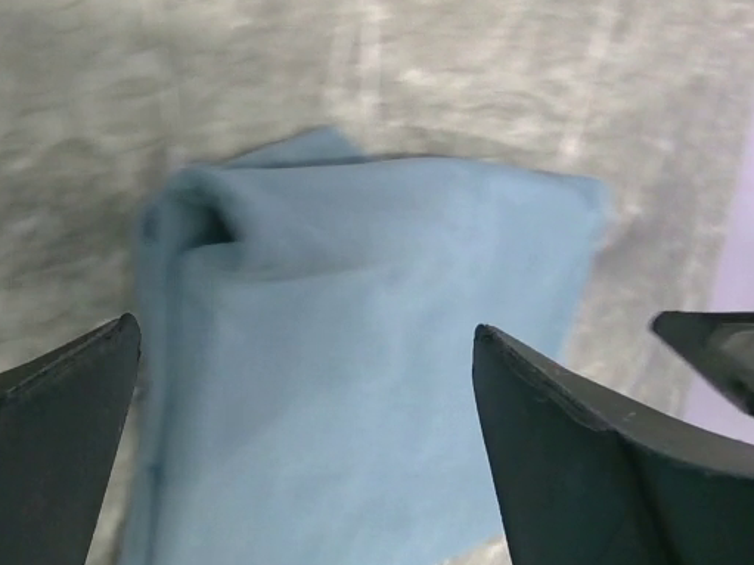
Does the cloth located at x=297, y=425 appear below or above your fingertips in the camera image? Below.
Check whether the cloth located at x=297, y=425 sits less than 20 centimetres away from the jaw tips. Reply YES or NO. YES.
